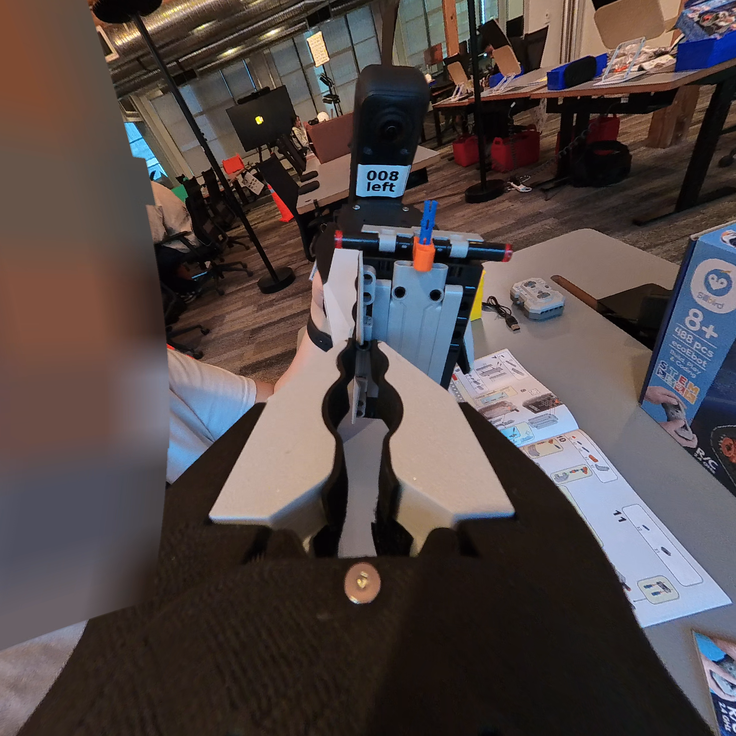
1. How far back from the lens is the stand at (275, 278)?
The camera's distance to the stand at (275, 278) comes out to 2.960 m.
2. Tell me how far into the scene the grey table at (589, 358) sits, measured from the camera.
The camera's distance to the grey table at (589, 358) comes out to 0.474 m.
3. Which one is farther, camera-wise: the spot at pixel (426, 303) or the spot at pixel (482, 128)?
Measured from the camera, the farther of the spot at pixel (426, 303) and the spot at pixel (482, 128) is the spot at pixel (482, 128).
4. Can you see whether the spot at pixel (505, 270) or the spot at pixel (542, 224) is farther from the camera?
Comparing the spot at pixel (505, 270) with the spot at pixel (542, 224), the object at greater depth is the spot at pixel (542, 224).
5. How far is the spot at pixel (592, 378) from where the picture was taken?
In this image, the depth of the spot at pixel (592, 378) is roughly 0.448 m.
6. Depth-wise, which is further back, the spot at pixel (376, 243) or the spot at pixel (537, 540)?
Between the spot at pixel (537, 540) and the spot at pixel (376, 243), the one that lies farther from the camera is the spot at pixel (376, 243).
